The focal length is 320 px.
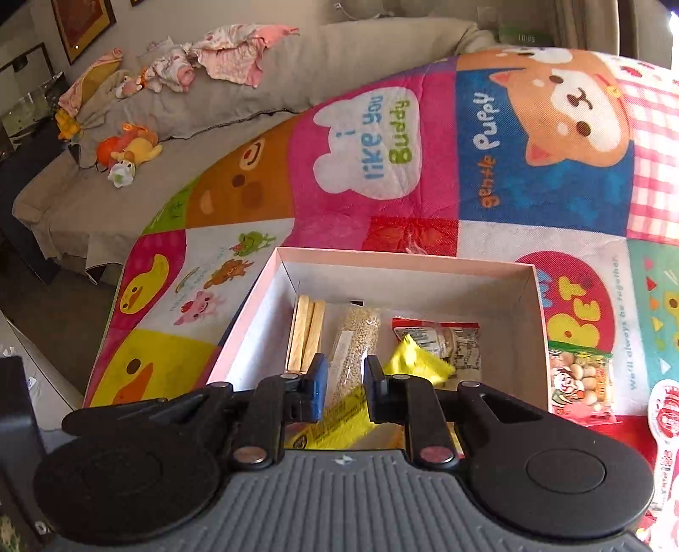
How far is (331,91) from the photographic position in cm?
82.9

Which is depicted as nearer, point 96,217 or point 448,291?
point 448,291

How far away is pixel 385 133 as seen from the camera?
30.7 cm

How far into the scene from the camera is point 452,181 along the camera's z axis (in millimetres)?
300

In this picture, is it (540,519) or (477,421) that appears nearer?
(540,519)

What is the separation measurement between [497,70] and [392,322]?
0.979 ft

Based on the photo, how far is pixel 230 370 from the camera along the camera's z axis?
0.642ft

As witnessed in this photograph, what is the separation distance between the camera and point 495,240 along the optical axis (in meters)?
0.295

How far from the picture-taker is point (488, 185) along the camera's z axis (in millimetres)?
287

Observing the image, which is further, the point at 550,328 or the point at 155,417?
the point at 550,328

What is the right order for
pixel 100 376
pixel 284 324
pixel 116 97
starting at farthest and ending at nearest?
1. pixel 116 97
2. pixel 100 376
3. pixel 284 324

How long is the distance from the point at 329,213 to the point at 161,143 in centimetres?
123.1

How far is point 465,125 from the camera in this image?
272mm

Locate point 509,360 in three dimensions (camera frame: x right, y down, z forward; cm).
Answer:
(12.1, 5.3, 20.8)

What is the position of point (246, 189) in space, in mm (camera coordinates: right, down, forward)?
(-130, -130, 391)

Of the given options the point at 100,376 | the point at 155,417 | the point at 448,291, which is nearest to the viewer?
the point at 155,417

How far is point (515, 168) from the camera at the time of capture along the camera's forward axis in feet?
0.877

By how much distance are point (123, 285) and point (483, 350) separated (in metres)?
0.591

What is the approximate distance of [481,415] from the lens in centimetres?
7.0

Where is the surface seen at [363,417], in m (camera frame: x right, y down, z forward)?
(0.011, 0.079, 0.184)

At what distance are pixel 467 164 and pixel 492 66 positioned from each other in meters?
0.137

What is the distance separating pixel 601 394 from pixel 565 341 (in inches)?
2.38
